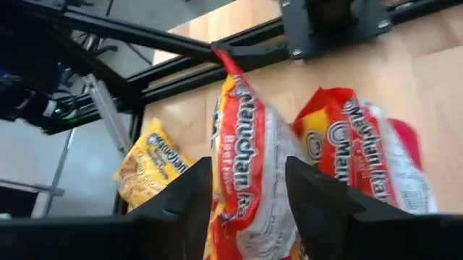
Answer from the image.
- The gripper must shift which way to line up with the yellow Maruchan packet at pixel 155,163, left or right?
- Left.
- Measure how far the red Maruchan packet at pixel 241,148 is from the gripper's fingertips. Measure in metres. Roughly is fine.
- Approx. 0.02 m.
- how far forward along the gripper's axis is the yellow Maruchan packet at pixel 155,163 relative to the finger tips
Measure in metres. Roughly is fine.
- Approx. 0.20 m.
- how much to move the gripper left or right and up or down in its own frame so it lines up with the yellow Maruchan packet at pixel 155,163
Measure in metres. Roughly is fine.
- Left by 0.12 m, down by 0.11 m.
